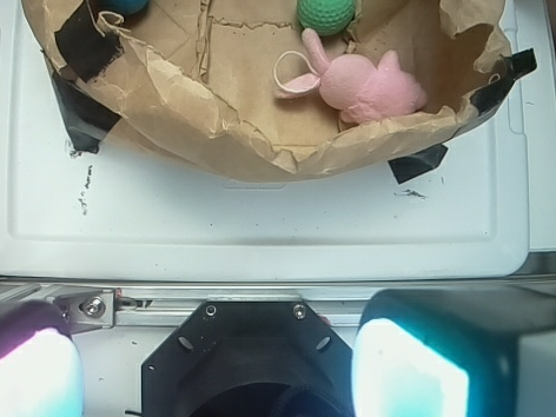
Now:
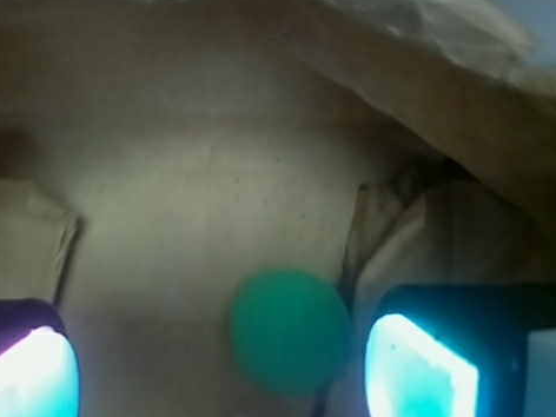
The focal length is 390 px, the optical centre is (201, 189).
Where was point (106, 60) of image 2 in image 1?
out of view
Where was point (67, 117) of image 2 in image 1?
out of view
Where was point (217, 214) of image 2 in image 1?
out of view
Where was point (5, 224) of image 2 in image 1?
out of view
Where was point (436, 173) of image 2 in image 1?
out of view
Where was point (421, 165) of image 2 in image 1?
out of view
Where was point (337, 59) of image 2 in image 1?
out of view
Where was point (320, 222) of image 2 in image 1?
out of view
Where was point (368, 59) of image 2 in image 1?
out of view
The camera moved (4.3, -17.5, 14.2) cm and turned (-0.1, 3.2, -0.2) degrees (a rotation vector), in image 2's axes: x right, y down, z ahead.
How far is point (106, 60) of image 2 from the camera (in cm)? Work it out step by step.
Match in image 1: out of view, so can't triangulate
Estimated depth ≈ 12.6 cm
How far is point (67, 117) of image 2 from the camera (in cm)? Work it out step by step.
Match in image 1: out of view, so can't triangulate
Estimated depth ≈ 14.2 cm
